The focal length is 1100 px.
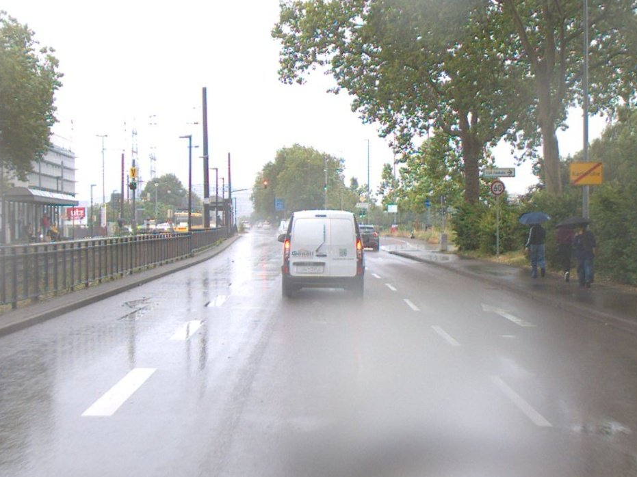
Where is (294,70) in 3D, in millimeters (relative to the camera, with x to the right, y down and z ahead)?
(-1134, -7633, 52505)

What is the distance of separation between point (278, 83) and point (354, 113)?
5449 mm

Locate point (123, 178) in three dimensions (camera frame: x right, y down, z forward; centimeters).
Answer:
(-774, -227, 4396)

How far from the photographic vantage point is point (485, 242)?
148 feet

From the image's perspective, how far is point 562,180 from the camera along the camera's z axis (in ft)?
99.7

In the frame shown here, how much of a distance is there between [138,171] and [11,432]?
125ft

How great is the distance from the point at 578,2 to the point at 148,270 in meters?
15.0

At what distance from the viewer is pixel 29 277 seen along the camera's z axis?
18.7m

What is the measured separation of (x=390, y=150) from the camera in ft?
194

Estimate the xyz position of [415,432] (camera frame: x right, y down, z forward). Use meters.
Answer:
(0.64, 1.21, 7.23)

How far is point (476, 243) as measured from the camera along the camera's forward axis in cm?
4955

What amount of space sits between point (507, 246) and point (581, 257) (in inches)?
751

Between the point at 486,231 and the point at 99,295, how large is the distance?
88.1 feet

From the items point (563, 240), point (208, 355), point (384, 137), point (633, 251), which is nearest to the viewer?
point (208, 355)

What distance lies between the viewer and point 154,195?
145 ft

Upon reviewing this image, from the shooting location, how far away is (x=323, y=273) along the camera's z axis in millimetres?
22288

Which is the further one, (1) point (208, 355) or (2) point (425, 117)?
(2) point (425, 117)

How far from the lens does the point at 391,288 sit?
25.2 metres

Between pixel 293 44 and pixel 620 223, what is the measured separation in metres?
29.1

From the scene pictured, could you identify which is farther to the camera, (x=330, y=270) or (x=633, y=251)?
(x=633, y=251)

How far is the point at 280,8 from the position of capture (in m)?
52.7

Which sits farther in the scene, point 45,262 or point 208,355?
point 45,262

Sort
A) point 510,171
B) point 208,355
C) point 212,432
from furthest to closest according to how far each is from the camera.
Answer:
1. point 510,171
2. point 208,355
3. point 212,432
